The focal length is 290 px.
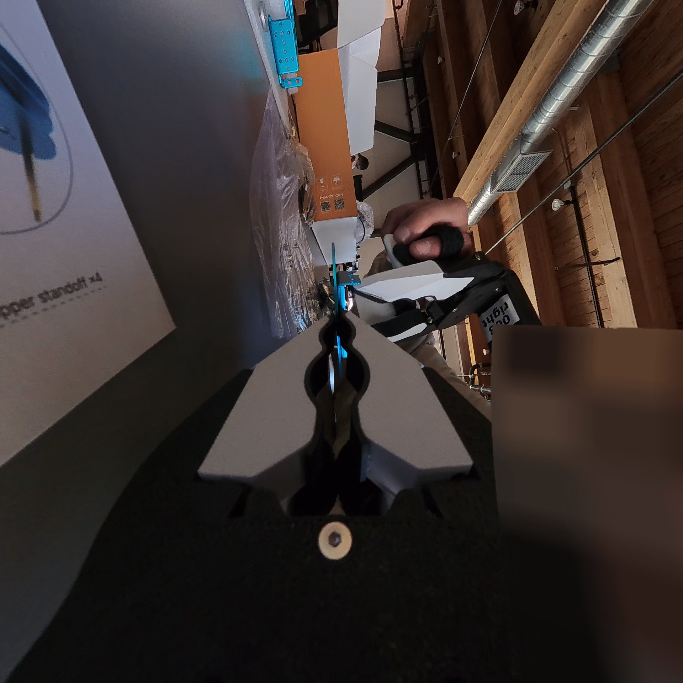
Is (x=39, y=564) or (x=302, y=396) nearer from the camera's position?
(x=39, y=564)

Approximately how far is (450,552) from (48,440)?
77 millimetres

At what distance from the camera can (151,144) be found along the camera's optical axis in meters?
0.095

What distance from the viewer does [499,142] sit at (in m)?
3.570

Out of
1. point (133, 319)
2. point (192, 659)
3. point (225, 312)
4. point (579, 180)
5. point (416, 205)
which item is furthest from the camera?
point (579, 180)

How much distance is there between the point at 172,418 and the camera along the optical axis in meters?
0.091

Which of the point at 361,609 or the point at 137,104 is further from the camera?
the point at 137,104

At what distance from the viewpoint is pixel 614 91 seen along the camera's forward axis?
2.611 m

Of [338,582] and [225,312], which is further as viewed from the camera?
[225,312]

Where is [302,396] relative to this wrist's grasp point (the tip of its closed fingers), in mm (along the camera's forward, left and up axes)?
(-68, 11, -30)

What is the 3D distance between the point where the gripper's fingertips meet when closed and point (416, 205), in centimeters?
15.6

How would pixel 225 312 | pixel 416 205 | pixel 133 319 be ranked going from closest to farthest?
pixel 133 319, pixel 225 312, pixel 416 205

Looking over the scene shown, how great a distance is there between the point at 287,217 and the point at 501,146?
458.4cm

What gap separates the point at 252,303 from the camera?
177 mm

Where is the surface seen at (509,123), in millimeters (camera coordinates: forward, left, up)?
(3280, -1920, 2494)

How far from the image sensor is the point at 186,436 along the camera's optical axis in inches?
2.86

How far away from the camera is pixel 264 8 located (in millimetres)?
271

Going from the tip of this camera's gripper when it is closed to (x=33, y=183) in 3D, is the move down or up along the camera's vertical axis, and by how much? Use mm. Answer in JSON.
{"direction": "up", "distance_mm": 17}

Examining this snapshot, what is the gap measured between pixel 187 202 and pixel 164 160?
0.60 inches

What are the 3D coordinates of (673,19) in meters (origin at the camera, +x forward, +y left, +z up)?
(2.166, -2.512, 2.432)

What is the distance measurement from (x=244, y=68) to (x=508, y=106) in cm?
425.8

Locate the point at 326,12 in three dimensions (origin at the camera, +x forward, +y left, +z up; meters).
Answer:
(2.349, 0.124, 2.696)

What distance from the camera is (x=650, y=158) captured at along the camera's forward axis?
2449 mm

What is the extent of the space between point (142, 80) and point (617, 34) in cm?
352.0

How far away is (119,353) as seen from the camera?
74mm

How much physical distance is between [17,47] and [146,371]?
7.2cm

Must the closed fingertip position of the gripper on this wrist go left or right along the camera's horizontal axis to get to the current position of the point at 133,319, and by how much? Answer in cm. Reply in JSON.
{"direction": "left", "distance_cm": 5.8}
